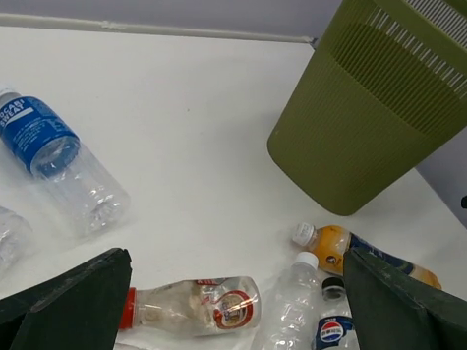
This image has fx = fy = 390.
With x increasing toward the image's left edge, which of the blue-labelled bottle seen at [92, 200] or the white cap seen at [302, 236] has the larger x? the blue-labelled bottle
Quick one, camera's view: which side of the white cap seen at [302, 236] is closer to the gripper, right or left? left
